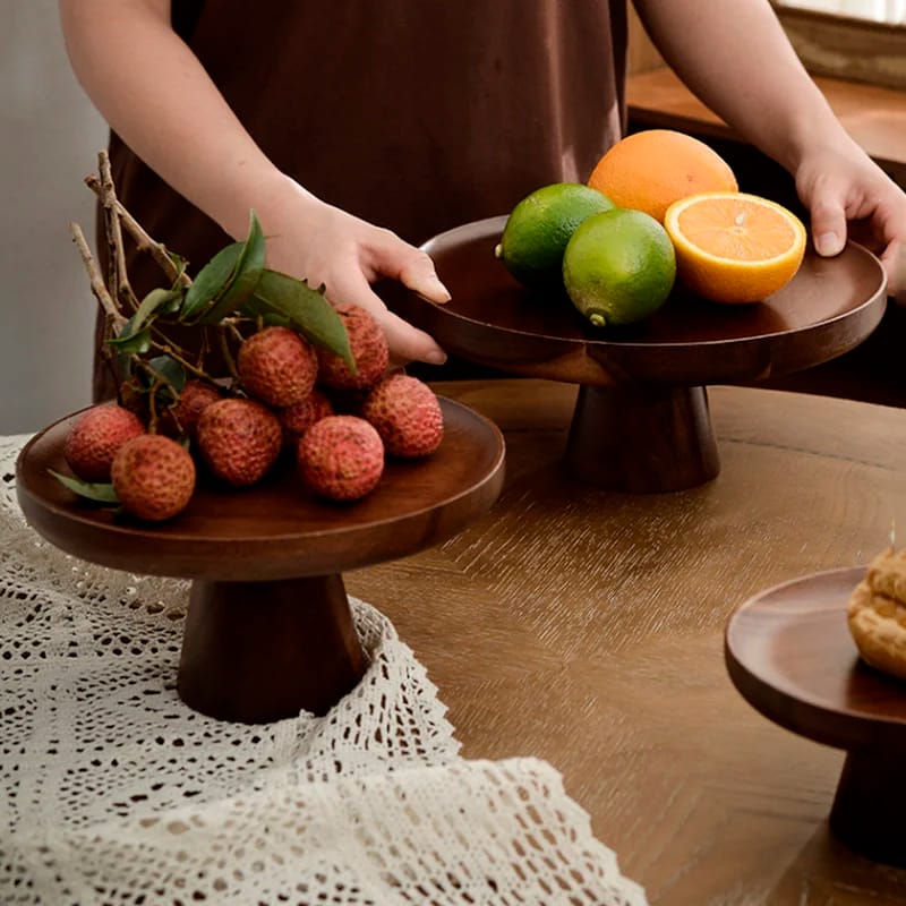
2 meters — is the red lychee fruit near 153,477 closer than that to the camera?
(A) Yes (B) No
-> (A) Yes
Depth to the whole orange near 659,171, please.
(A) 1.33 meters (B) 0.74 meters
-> (A) 1.33 meters
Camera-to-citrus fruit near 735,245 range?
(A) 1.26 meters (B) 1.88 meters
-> (A) 1.26 meters
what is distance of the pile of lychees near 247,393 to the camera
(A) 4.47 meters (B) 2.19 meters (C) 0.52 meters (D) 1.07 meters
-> (D) 1.07 meters
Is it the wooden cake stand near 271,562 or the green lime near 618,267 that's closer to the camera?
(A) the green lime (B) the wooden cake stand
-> (B) the wooden cake stand
